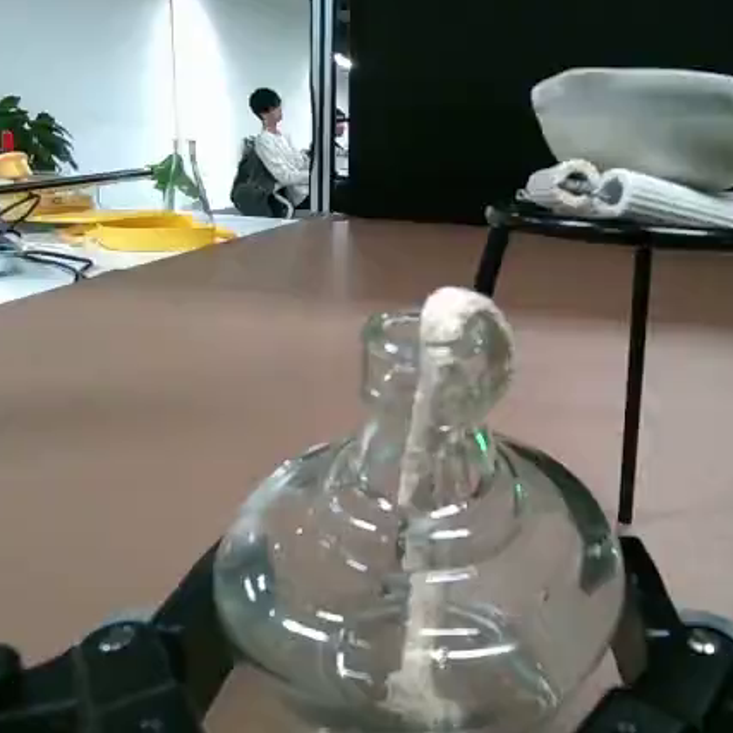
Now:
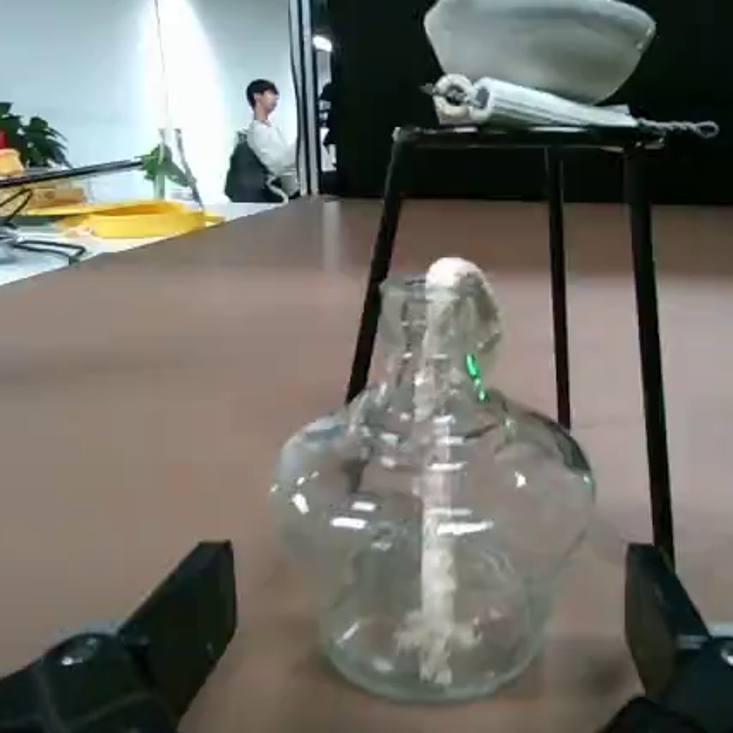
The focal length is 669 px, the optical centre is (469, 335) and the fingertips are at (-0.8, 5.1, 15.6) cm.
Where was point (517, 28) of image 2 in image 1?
[654, 112]
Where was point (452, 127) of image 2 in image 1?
[564, 219]
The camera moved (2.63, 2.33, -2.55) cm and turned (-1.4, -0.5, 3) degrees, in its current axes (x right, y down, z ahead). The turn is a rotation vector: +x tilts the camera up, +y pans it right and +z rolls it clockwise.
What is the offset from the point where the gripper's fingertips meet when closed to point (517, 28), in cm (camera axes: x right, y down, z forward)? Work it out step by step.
Same point in image 1: (654, 112)
Lens distortion: small
With the camera's turn undone = (654, 112) rotated by (1.4, 0.5, -3) degrees = (649, 83)
Shift in x = 649 - 517 = 132 px
Pixels from centre = 649 - 469 = 180 px
Depth = (focal length * move right - pixels from centre * move ahead) / shift = (669 * 2.63 - 180 * (-2.55)) / 132 = (1759.47 - (-459)) / 132 = 2218.47 / 132 = 16.8 cm
Right of the camera = (x - centre x) * depth / focal length = (517 - 469) * 16.8 / 669 = 1.2 cm
Down from the camera = (y - centre y) * depth / focal length = (28 - 335) * 16.8 / 669 = -7.7 cm
Offset = (right, down, depth) - fingertips = (1.2, -7.7, 16.8) - (-0.8, 5.1, 15.6) = (2.0, -12.8, 1.2) cm
Between the fingers? no
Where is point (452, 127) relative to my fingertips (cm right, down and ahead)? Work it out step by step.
Same point in image 1: (564, 219)
Lens distortion: small
With the camera's turn undone = (564, 219) rotated by (1.4, 0.5, -3) degrees = (564, 197)
Shift in x = 564 - 452 = 112 px
Pixels from centre = 564 - 469 = 95 px
Depth = (focal length * move right - pixels from centre * move ahead) / shift = (669 * 2.63 - 95 * (-2.55)) / 112 = (1759.47 - (-242.25)) / 112 = 2001.72 / 112 = 17.9 cm
Right of the camera = (x - centre x) * depth / focal length = (452 - 469) * 17.9 / 669 = -0.5 cm
Down from the camera = (y - centre y) * depth / focal length = (127 - 335) * 17.9 / 669 = -5.6 cm
Offset = (right, down, depth) - fingertips = (-0.5, -5.6, 17.9) - (-0.8, 5.1, 15.6) = (0.3, -10.7, 2.3) cm
Between the fingers? no
